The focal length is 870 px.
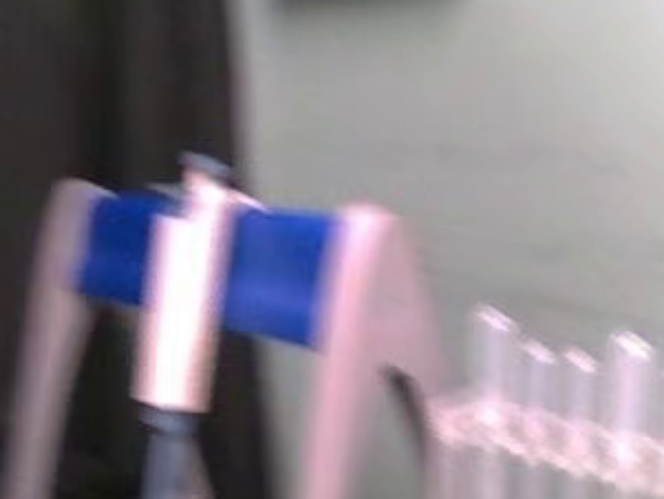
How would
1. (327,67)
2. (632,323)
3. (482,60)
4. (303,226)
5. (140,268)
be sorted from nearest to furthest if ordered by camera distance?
(303,226), (140,268), (632,323), (482,60), (327,67)

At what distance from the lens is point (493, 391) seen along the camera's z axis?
39.4 centimetres

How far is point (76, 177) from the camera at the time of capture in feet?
3.247

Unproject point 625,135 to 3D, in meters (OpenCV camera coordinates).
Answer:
(0.259, -0.101, 0.749)

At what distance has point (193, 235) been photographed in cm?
48.7

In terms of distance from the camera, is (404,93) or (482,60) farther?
(404,93)

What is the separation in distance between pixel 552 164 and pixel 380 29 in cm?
25.0

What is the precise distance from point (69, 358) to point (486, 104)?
455 mm

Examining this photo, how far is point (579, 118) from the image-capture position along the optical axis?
0.779m

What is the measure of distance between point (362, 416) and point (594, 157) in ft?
1.461

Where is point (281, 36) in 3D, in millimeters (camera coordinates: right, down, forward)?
(-56, -245, 1033)

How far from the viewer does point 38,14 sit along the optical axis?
3.116ft

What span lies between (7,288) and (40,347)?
36.3cm

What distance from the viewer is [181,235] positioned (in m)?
0.487

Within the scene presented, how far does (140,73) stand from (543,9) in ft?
1.498

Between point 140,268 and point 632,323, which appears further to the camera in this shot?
point 632,323

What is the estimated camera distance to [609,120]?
758 mm

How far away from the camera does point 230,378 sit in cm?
103.9

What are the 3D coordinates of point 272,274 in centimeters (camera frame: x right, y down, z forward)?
(-3.1, 1.4, 47.8)

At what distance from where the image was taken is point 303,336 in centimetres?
45.4

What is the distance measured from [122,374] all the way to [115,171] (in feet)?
0.786

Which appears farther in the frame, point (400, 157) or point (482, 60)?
point (400, 157)

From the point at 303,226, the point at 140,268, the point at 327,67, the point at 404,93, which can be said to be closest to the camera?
the point at 303,226
